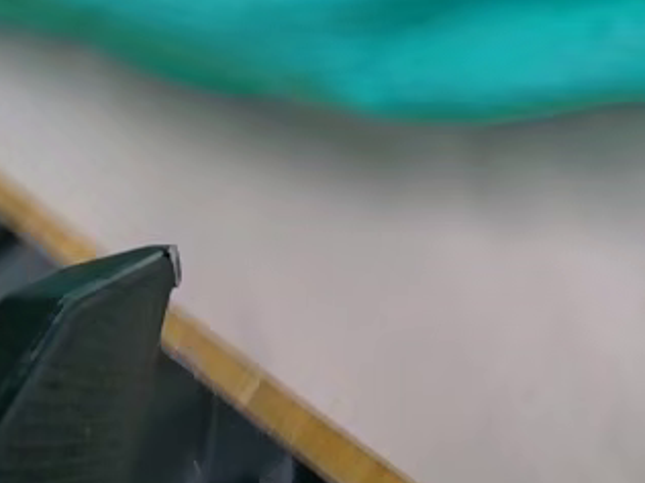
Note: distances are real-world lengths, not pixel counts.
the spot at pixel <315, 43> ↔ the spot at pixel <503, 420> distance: 6.8cm
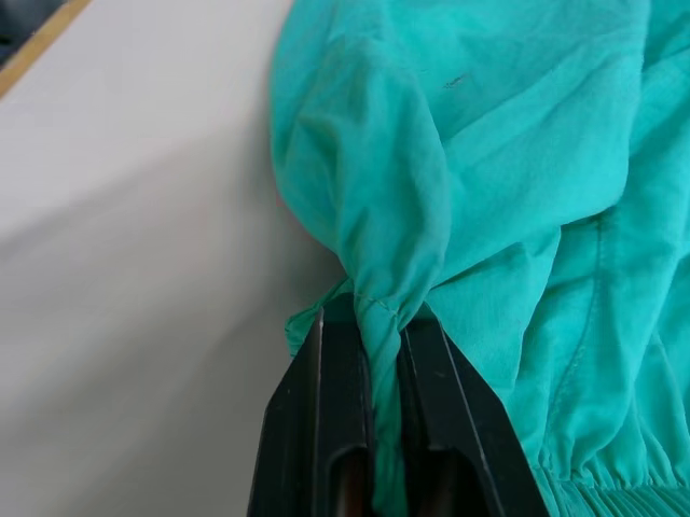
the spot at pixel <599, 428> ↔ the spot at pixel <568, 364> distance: 1.9cm
